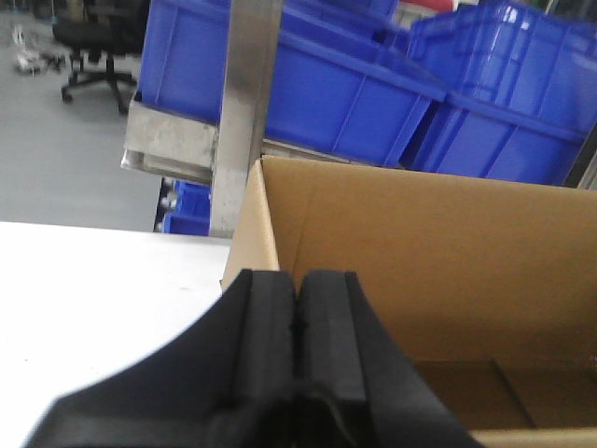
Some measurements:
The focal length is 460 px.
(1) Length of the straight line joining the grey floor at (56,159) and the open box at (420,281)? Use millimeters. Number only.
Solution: 2434
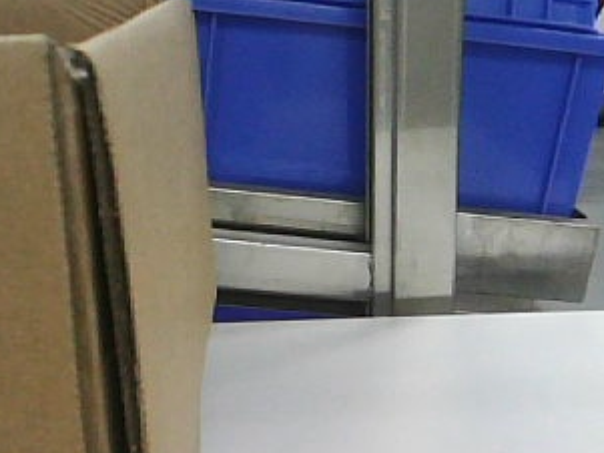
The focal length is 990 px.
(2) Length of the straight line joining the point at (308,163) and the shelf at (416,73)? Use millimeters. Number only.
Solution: 120
